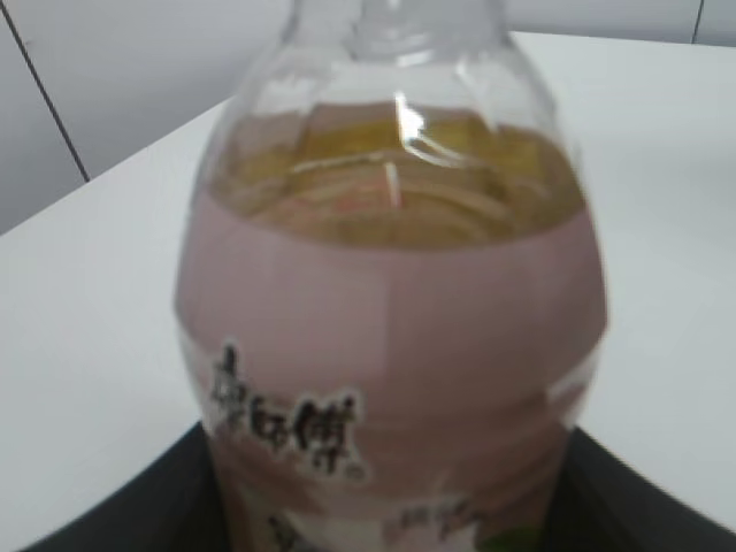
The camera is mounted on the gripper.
[INFO] the point at (x=590, y=191) vs the point at (x=110, y=442) depth delta: 10.4 centimetres
[INFO] the point at (x=590, y=191) → the point at (x=52, y=112) length: 40.9 centimetres
[INFO] depth at the point at (x=83, y=370): 28.7 centimetres
[INFO] deeper object, the point at (x=115, y=407) vs the point at (x=52, y=112): the point at (x=52, y=112)
[INFO] farther from viewpoint the point at (x=683, y=110) vs the point at (x=672, y=373): the point at (x=683, y=110)
[INFO] the point at (x=672, y=373) to the point at (x=115, y=407) dist: 25.2 centimetres
